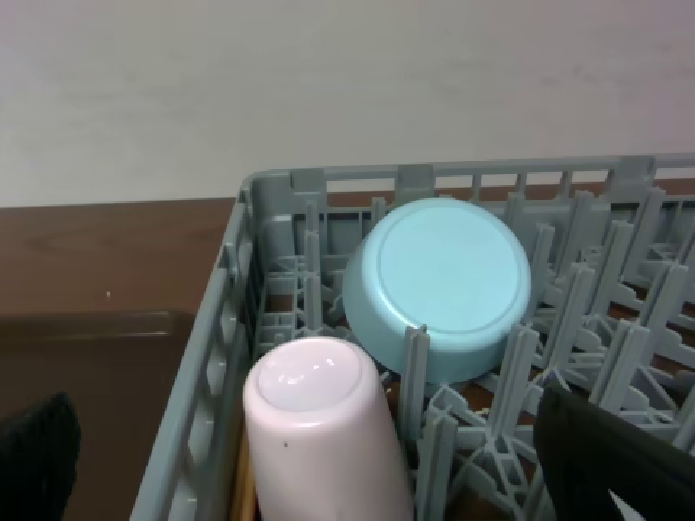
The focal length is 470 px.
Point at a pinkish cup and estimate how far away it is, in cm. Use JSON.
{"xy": [316, 421], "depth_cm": 17.2}
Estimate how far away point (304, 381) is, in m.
0.19
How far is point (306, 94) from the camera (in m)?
0.55
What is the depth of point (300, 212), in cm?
42.2
